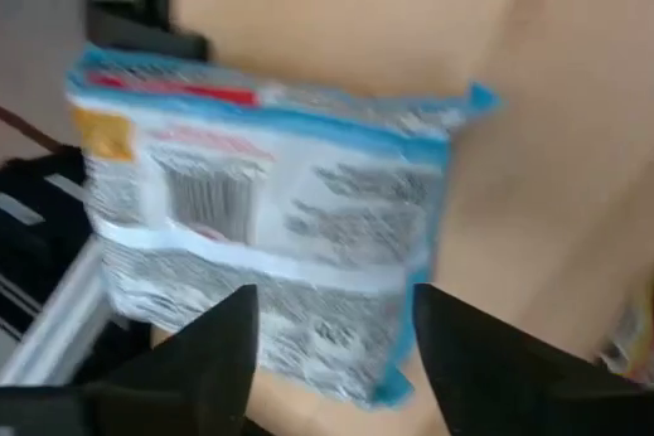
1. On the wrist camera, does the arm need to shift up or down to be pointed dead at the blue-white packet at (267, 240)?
up
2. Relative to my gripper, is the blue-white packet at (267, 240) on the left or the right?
left
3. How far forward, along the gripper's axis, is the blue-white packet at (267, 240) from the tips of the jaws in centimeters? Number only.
1.6
